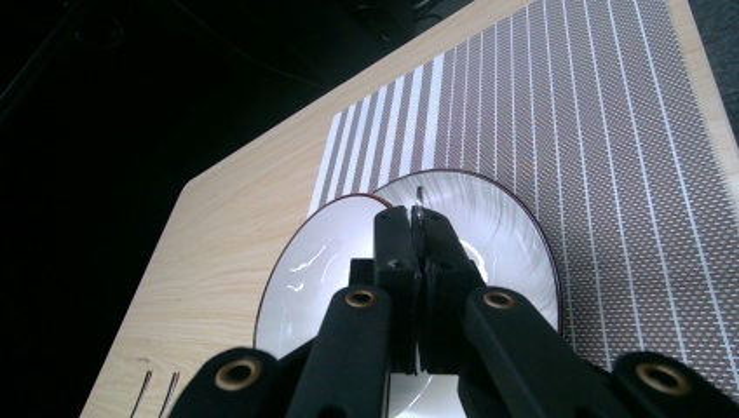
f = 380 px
1. What distance separates the surface at (563, 110) from the camera? (Unit: inches) Tell me briefly.
In this image, the depth of the surface at (563, 110) is roughly 9.0 inches.
2. What's the range from the camera to the surface at (640, 239)? (Unit: inches) Tell me briefly.
The estimated depth of the surface at (640, 239) from the camera is 6.7 inches.
3. Give me the depth of the surface at (203, 115). (Unit: inches) Tell me briefly.
The range from the camera to the surface at (203, 115) is 54.6 inches.
